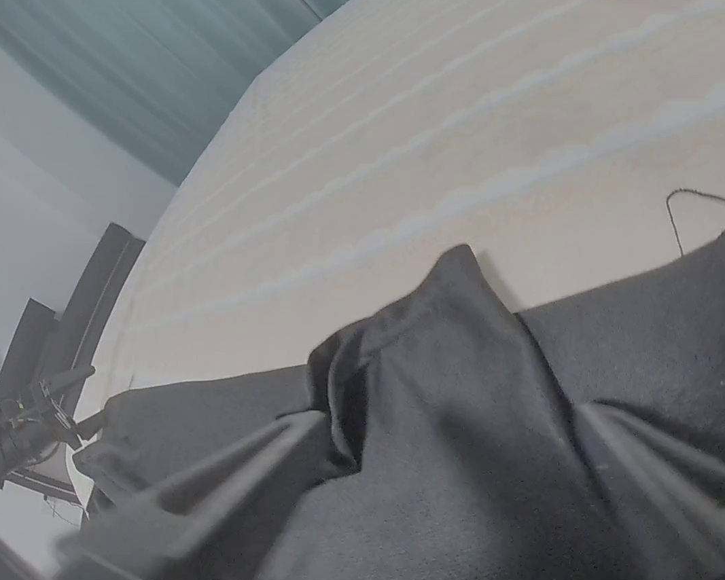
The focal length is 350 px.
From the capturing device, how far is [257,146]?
1.789ft

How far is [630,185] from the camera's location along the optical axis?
0.352 feet

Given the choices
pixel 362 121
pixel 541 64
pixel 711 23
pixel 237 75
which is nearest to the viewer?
pixel 711 23

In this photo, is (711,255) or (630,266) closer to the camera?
(711,255)

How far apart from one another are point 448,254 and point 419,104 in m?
0.158

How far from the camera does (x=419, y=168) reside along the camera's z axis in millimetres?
207

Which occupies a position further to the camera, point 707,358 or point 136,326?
point 136,326

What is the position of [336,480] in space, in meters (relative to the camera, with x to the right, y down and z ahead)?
(-0.014, 0.082, 0.148)

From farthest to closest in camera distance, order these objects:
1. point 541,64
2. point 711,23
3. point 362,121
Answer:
1. point 362,121
2. point 541,64
3. point 711,23

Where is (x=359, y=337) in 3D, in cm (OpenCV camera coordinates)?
(-0.2, 2.3, 17.3)

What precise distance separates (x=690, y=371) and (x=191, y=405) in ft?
0.998

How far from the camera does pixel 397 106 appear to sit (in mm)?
268

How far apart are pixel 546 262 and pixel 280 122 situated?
0.519m

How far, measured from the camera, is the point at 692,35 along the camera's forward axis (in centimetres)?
10.0

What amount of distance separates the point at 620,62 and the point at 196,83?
6.904 ft

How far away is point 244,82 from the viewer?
160.9 centimetres

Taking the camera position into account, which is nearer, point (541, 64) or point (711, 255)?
point (711, 255)

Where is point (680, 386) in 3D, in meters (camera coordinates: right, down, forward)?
(0.083, 0.030, 0.070)

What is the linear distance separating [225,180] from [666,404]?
0.640m

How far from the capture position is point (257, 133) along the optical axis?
1.996 feet

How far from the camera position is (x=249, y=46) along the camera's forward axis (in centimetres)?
142.1

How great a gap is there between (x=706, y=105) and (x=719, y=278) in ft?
0.292

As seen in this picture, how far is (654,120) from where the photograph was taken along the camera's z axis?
0.350 feet
